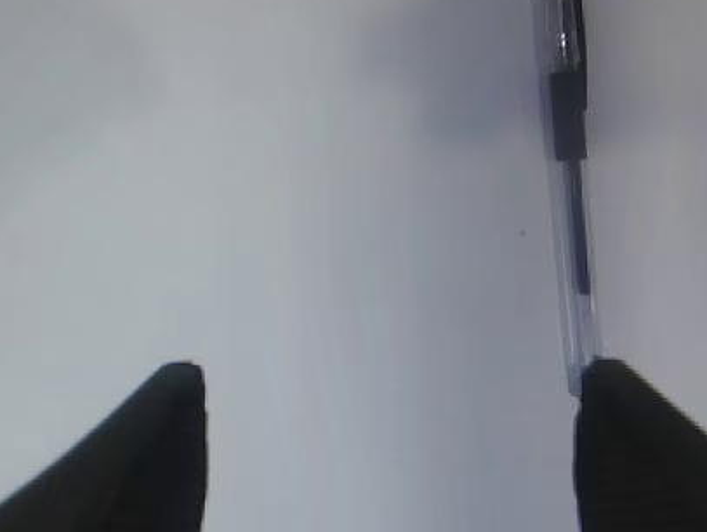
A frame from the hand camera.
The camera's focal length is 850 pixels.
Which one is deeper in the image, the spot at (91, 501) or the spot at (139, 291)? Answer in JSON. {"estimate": "spot at (139, 291)"}
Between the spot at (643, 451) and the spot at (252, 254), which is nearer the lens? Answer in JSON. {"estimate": "spot at (643, 451)"}
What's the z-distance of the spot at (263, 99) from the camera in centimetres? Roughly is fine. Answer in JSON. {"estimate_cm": 28}
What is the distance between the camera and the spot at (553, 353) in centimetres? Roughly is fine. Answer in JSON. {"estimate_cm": 29}
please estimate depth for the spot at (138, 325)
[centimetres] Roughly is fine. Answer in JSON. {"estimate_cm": 28}
